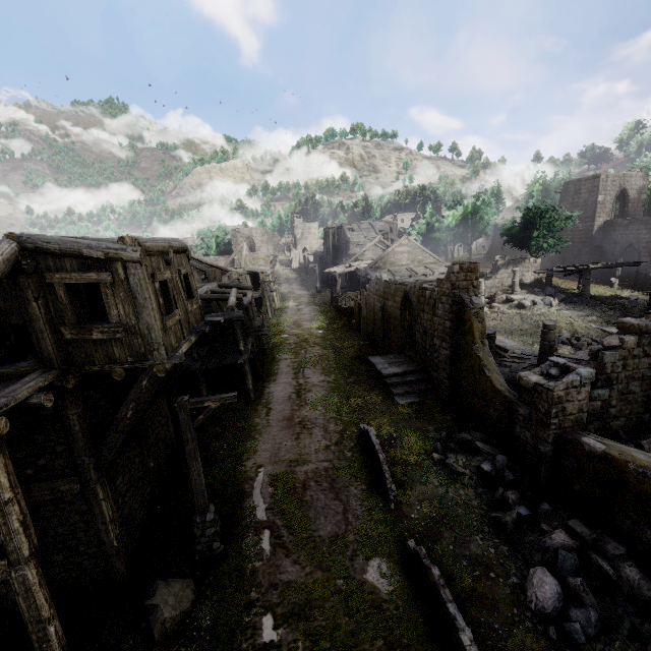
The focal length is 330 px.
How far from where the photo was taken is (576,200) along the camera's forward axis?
34.7 m

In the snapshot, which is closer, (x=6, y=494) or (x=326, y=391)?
(x=6, y=494)

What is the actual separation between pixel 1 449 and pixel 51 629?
12.7 ft

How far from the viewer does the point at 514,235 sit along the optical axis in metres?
32.5

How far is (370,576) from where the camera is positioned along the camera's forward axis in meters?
8.45

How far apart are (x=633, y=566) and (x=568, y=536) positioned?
4.22 ft

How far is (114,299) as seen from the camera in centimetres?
748

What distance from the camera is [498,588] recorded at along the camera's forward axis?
824 centimetres

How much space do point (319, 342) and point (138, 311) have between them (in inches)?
760

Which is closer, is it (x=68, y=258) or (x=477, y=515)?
(x=68, y=258)

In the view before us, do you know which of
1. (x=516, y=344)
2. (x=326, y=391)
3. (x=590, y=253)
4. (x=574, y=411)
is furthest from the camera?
(x=590, y=253)

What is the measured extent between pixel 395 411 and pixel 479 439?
3.99 meters

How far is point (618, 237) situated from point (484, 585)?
37513mm

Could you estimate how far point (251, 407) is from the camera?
1698cm

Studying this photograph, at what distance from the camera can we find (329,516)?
10.2 m

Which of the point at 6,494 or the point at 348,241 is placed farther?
the point at 348,241

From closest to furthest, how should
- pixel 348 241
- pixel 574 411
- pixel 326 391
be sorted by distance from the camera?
pixel 574 411 → pixel 326 391 → pixel 348 241

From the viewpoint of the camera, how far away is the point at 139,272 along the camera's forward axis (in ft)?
24.5

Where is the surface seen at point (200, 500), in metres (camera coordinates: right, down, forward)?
(-3.55, 5.00, 9.28)

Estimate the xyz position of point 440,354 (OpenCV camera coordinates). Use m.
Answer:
(5.60, 1.41, 15.79)

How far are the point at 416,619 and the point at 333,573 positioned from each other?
7.20 ft

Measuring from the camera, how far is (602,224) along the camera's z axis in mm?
33250

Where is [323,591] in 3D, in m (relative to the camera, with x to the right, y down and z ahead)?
(-0.04, 6.71, 8.21)
